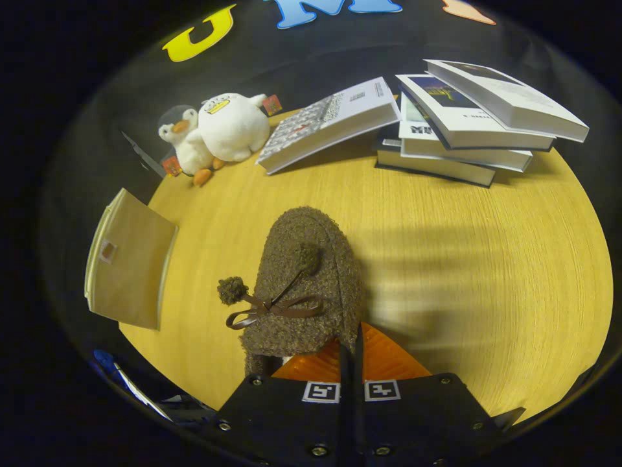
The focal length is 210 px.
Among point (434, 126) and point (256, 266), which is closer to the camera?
point (434, 126)

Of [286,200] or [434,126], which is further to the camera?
[286,200]

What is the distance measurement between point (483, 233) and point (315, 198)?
0.231 metres

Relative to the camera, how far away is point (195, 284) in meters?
0.333

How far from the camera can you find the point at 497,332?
128mm

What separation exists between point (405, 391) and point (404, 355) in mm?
37

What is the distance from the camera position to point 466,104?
0.507 feet

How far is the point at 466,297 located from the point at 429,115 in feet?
0.788

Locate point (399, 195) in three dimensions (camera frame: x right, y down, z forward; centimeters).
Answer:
(11.2, -5.8, 25.3)

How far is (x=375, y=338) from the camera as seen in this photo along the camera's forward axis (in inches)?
4.38

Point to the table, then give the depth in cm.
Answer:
(482, 260), 17.2 cm

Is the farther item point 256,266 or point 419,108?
point 256,266

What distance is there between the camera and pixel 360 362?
0.283ft

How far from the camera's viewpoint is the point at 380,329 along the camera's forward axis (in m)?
0.187

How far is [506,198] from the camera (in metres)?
0.185

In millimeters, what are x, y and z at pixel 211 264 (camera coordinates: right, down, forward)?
(-173, 57, 335)

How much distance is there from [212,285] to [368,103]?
0.383 metres

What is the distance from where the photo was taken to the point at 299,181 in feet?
1.111
